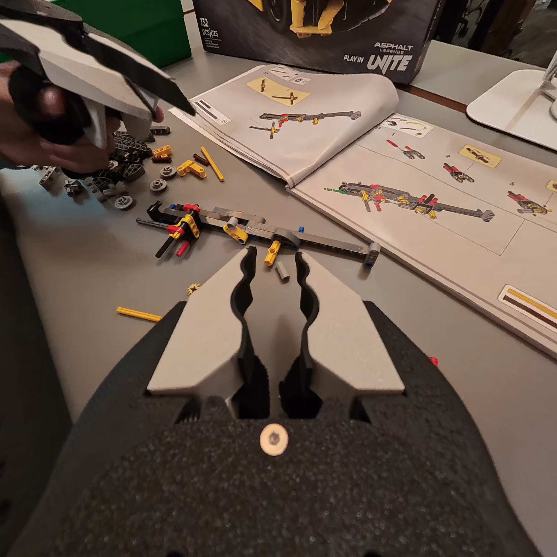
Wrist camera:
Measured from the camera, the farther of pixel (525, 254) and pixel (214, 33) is pixel (214, 33).
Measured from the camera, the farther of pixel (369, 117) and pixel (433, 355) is pixel (369, 117).
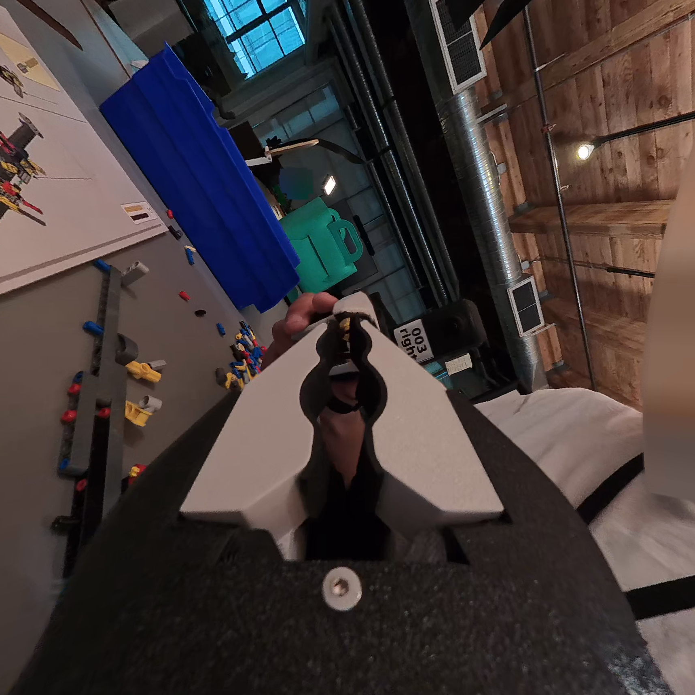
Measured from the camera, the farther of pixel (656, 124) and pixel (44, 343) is pixel (656, 124).
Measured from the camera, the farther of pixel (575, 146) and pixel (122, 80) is pixel (575, 146).
